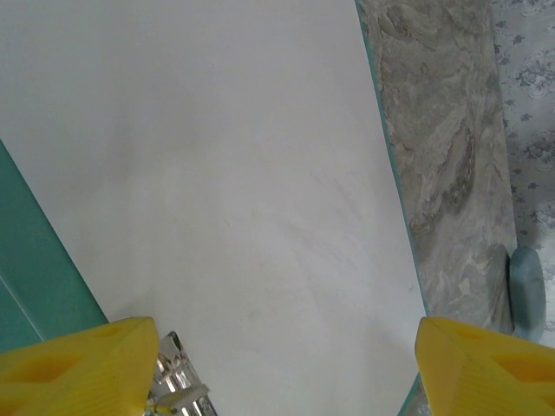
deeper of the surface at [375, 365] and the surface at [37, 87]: the surface at [375, 365]
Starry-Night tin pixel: no Starry-Night tin in this image
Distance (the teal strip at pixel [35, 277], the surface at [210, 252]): 2.5 inches
